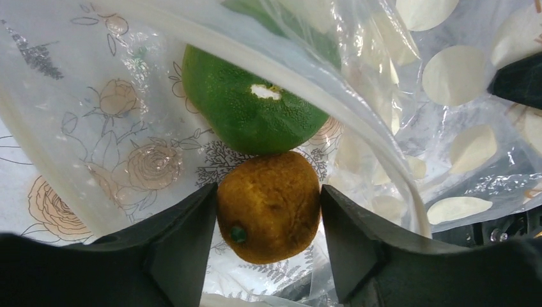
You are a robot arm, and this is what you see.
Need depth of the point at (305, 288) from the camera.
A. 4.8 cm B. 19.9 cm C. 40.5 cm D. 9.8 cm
B
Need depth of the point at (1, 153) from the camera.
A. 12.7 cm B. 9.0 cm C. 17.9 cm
A
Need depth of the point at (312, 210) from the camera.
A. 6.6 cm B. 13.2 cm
B
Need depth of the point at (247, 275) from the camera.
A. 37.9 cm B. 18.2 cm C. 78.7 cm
B
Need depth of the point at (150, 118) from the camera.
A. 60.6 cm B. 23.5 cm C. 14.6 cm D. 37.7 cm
C
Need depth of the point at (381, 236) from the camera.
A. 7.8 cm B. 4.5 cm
A
